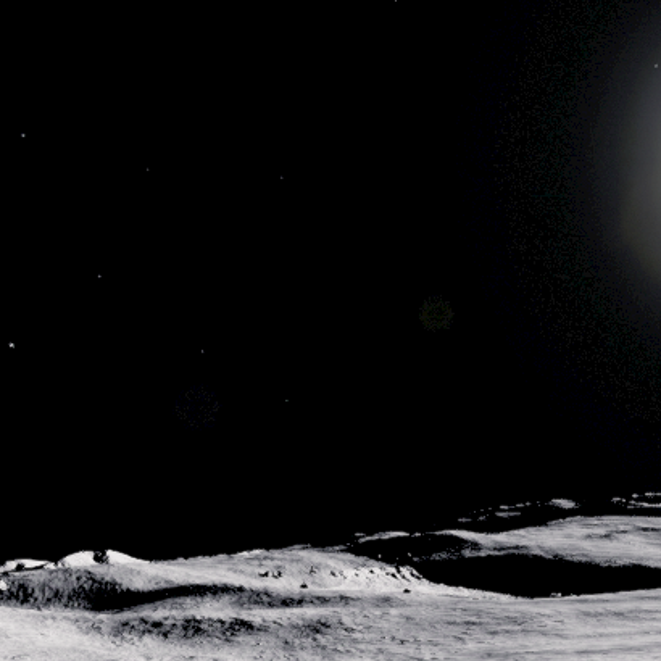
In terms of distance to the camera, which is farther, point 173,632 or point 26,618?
point 26,618

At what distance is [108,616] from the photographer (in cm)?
6145

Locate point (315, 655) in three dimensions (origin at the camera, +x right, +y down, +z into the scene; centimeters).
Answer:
(-115, 2510, 3774)

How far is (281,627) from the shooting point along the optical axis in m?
51.8

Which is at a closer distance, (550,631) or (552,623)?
(550,631)

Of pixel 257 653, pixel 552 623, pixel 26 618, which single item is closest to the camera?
pixel 257 653

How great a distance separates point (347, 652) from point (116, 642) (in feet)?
81.9

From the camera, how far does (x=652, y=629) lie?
37505 mm

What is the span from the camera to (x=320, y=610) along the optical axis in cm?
6202

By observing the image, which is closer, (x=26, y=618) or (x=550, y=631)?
(x=550, y=631)

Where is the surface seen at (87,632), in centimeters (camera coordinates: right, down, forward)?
(-2553, 3247, 5269)

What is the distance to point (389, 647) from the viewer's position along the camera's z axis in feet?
128

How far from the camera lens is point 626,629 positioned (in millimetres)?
38571

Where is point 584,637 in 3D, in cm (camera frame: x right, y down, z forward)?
(1830, 2254, 3576)

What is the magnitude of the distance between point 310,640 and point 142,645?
53.1 ft

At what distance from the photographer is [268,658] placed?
124ft

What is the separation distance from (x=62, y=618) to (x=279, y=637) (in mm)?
29884

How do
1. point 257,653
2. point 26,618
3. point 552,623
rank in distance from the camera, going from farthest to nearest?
point 26,618 > point 552,623 > point 257,653

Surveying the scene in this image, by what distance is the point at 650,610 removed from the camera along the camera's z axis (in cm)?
4875

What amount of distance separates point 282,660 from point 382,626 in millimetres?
16415

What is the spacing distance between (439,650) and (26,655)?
28578 mm

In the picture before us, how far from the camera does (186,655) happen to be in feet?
134

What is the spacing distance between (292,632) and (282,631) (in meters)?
1.48
